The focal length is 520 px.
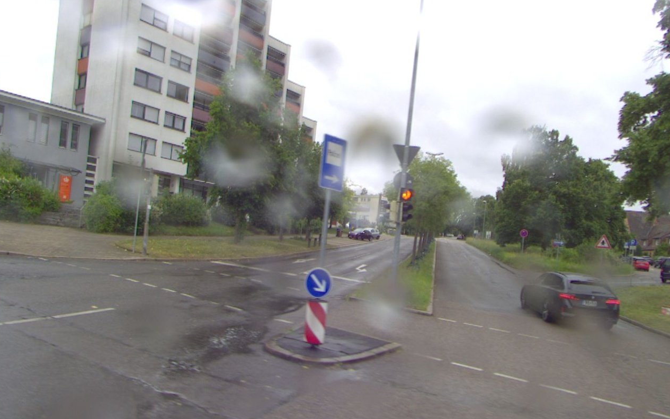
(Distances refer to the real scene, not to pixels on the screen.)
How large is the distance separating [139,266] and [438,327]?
34.0 feet

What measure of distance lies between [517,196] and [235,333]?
54048 millimetres

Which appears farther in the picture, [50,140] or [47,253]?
[50,140]

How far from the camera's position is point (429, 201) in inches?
1020

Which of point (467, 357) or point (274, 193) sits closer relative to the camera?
point (467, 357)

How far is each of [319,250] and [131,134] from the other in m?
19.2

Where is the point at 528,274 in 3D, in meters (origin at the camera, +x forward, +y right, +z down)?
(37.57, 14.02, 4.53)

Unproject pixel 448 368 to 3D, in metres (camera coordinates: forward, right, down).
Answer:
(7.85, 1.74, 2.36)

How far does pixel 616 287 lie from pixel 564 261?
15014 millimetres

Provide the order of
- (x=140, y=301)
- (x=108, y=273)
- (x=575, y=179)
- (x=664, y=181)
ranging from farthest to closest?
(x=575, y=179), (x=664, y=181), (x=108, y=273), (x=140, y=301)

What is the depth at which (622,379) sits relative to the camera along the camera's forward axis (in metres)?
8.77

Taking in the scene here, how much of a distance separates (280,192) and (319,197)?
37.3 ft

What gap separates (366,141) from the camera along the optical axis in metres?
7.66

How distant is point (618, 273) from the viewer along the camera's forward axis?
45.4 metres

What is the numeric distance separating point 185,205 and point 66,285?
25.2 m

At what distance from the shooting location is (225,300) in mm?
12659

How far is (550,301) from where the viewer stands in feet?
51.1

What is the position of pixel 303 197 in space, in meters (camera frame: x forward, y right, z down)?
(36.99, -2.25, -0.73)

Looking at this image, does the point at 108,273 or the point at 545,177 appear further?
the point at 545,177

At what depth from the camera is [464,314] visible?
600 inches

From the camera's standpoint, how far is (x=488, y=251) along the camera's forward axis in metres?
67.3

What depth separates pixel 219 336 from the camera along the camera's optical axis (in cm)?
813

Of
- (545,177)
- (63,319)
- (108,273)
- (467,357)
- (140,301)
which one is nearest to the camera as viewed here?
(63,319)
